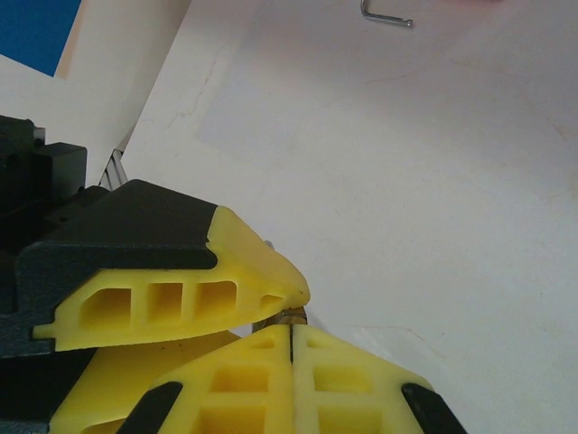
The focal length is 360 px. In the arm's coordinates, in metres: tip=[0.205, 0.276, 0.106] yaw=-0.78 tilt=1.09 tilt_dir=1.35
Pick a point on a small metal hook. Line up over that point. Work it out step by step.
Small metal hook: pixel (392, 20)
Where the gripper would land: (444, 351)
Offset right in the image ≈ 0.000 m
Offset up in the image ≈ 0.199 m
Image right, in the arm's axes = (cos(yaw), sin(yaw)) = (cos(-0.78), sin(-0.78)) = (0.711, -0.703)
Image up, in the arm's axes = (-sin(yaw), cos(yaw)) = (0.703, 0.711)
Move = offset right * image right + offset up * image up = 0.000 * (0.711, -0.703) + 0.199 * (0.703, 0.711) = (0.140, 0.141) m
Goal = tip + move = (0.205, 0.276) + (0.140, 0.141) = (0.345, 0.417) m
Distance to move = sqrt(0.140^2 + 0.141^2) = 0.199 m
Already lined up (within 0.02 m)? 0.199 >= 0.02, so no
